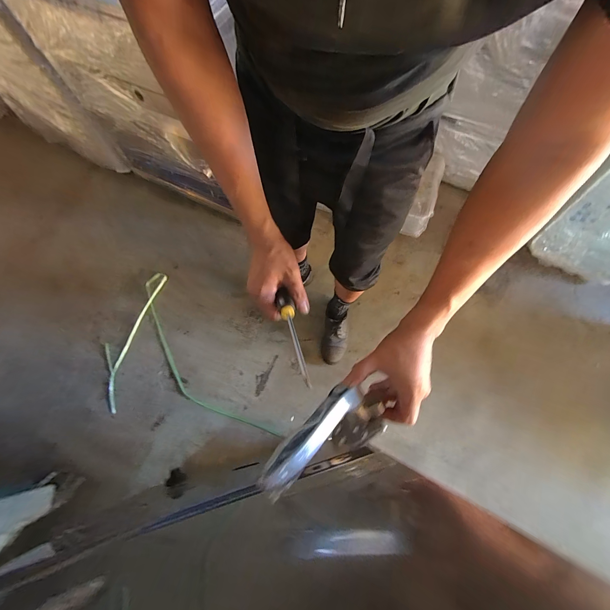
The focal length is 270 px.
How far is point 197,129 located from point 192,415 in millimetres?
1074

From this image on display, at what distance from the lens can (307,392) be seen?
3.591 feet

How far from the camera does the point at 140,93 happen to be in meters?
0.894

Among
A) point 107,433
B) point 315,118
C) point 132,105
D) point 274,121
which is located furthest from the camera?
point 107,433

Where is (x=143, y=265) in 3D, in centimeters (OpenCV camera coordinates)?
(-79.9, -19.4, 134.5)

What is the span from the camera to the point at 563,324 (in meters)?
1.238

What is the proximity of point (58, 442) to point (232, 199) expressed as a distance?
1246 millimetres

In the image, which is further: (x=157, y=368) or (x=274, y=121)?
(x=157, y=368)

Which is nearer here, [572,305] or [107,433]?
[107,433]

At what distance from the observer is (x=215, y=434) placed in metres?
1.084

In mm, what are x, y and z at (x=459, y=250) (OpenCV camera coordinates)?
(193, -68, 340)

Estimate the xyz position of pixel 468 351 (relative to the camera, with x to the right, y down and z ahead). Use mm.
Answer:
(731, 210, 1221)

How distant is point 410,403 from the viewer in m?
0.347

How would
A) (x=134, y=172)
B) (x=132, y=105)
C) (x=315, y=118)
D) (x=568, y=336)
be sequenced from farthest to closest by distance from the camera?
(x=134, y=172) → (x=568, y=336) → (x=132, y=105) → (x=315, y=118)

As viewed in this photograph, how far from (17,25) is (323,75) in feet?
4.214

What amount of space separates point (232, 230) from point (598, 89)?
1372mm

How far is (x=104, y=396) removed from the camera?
45.08 inches

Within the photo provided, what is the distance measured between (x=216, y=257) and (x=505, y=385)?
1434 millimetres

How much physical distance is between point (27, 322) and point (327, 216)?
150.3 centimetres

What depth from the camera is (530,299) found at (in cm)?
127.6

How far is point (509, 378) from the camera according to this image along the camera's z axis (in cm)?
116.0

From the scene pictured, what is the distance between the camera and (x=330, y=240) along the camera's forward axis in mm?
1387
